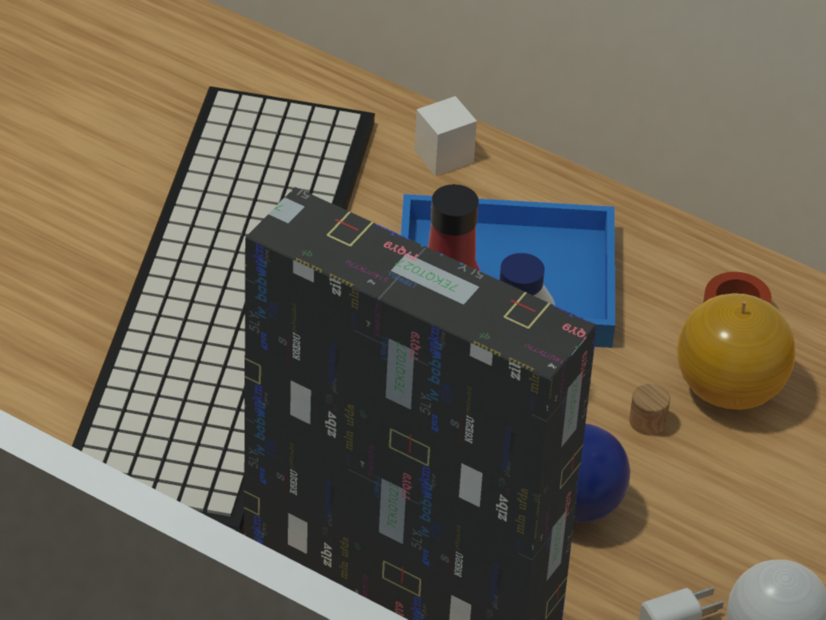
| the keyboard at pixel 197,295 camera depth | 219 centimeters |
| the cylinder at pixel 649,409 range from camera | 212 centimeters |
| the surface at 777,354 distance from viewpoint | 211 centimeters |
